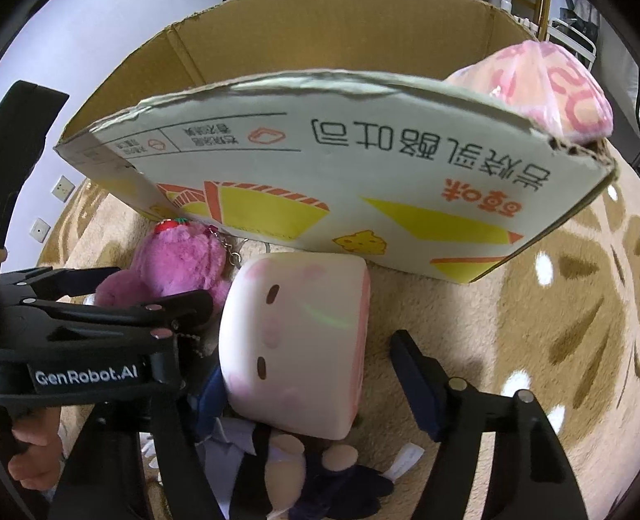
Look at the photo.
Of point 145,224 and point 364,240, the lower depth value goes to point 364,240.
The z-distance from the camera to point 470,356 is eleven centimetres.
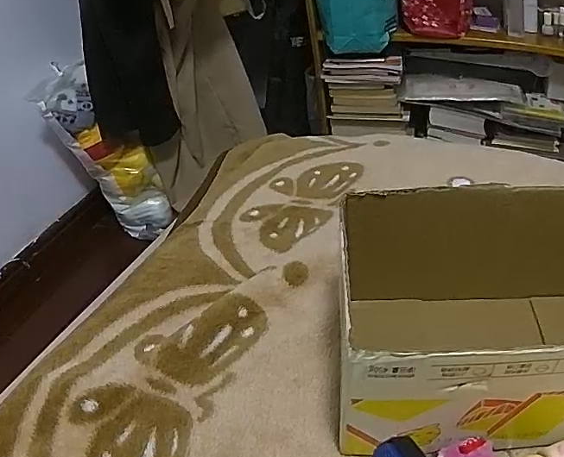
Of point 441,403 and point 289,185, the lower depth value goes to point 441,403.
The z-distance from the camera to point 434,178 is sixty-two centimetres.
